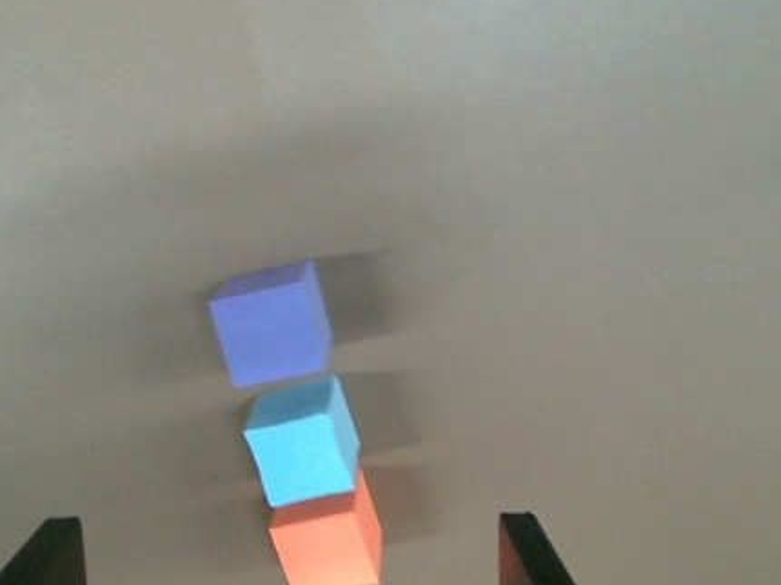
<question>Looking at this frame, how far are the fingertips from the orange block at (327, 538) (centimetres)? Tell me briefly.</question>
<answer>Distance is 34.2 cm.</answer>
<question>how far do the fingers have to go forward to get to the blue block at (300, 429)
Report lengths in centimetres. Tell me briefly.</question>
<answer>Around 28.7 cm forward.</answer>
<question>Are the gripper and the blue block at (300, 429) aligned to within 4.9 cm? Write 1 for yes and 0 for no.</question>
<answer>0</answer>
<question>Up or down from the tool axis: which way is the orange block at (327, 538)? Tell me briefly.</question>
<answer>It's down.</answer>
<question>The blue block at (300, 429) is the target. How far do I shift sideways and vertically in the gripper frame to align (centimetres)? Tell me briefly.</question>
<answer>You'd move 1.1 cm left and 7.8 cm down.</answer>
